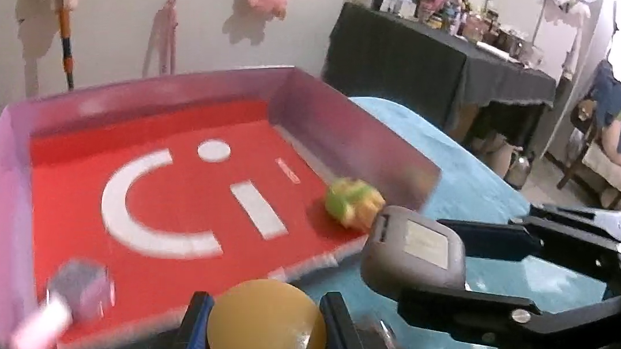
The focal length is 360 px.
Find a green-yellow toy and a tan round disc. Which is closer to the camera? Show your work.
Green-yellow toy: pixel (353, 201), depth ≈ 26.4 cm
Tan round disc: pixel (266, 331), depth ≈ 10.3 cm
Depths: 10.3 < 26.4
Closer to the camera: tan round disc
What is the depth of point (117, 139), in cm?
31.6
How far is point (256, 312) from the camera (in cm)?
10.6
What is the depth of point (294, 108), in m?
0.40
